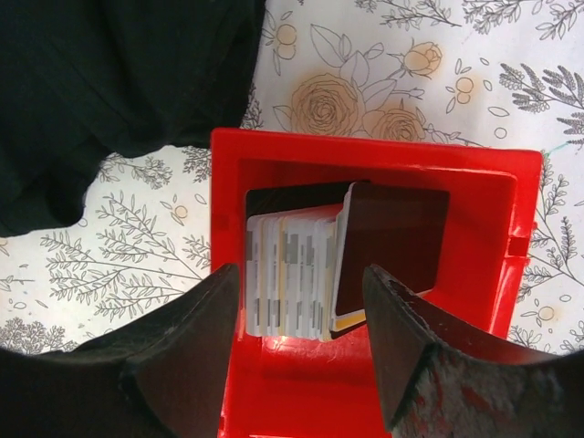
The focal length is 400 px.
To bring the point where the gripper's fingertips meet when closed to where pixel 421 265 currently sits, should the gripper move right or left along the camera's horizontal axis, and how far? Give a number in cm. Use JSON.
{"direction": "right", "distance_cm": 6.1}

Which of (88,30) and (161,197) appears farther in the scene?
(161,197)

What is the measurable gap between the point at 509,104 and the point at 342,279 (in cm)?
13.6

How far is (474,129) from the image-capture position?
0.685ft

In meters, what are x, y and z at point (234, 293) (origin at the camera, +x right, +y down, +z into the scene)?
(-0.020, 0.026, 0.136)

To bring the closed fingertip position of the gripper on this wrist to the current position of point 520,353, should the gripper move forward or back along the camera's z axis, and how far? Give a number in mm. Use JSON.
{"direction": "back", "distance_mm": 83}

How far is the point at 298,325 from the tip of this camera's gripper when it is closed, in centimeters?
3.2

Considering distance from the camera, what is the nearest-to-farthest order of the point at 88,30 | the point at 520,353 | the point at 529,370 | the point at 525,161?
1. the point at 529,370
2. the point at 520,353
3. the point at 525,161
4. the point at 88,30

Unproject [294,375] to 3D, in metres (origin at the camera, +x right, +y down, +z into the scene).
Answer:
(0.002, 0.099, 0.248)

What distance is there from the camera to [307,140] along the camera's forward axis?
14.1cm

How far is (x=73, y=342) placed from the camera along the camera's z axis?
10.17 inches

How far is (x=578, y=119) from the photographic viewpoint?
0.203 metres

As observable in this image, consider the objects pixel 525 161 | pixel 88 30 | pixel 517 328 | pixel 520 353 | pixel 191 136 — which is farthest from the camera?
pixel 517 328

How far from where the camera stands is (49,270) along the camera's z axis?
0.815ft

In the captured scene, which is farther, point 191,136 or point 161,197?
point 161,197

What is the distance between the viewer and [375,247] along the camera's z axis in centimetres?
16.7

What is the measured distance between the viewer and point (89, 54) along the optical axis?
0.541ft

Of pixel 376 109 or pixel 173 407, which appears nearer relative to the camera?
pixel 173 407

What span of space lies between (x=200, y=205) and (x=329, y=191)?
0.274ft

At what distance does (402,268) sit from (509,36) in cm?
13.2

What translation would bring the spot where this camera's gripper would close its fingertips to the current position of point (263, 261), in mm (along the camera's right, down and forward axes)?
(-15, -2, 16)

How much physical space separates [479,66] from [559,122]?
0.053 m

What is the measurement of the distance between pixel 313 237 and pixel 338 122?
0.082 metres

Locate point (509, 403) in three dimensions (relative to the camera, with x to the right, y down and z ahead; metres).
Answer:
(0.028, 0.023, 0.048)

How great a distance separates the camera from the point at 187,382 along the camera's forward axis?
0.278 ft

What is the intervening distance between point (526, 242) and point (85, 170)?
0.724 feet

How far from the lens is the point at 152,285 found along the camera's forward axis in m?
0.244
